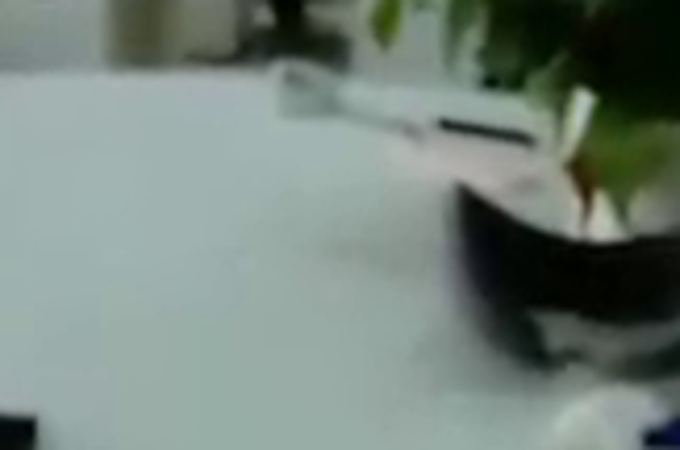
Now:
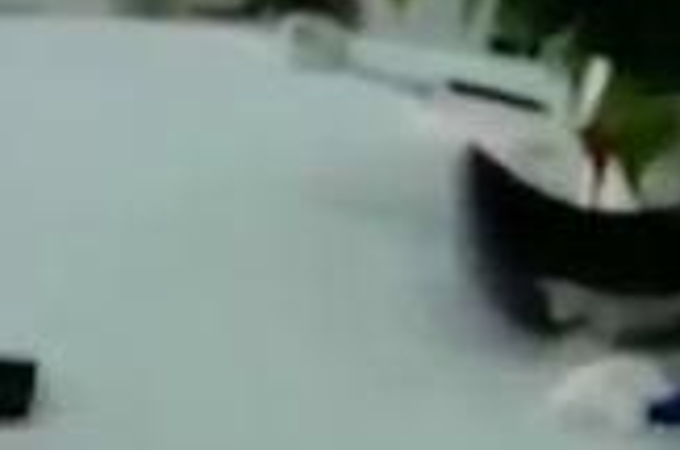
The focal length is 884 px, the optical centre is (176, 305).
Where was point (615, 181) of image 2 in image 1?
[603, 212]
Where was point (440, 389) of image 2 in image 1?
[436, 426]
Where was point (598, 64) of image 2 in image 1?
[581, 96]
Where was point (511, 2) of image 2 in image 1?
[495, 36]
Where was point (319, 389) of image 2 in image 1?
[316, 432]
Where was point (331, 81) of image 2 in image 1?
[321, 125]
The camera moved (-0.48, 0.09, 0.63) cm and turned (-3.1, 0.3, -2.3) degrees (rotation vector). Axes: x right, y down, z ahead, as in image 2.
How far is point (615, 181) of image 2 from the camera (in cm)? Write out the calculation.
Same point in image 1: (603, 212)
Lens distortion: too large to triangulate
Estimated depth ~ 46.9 cm
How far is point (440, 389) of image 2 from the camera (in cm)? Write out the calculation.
Same point in image 1: (436, 426)
Lens distortion: too large to triangulate
Estimated depth ~ 40.5 cm
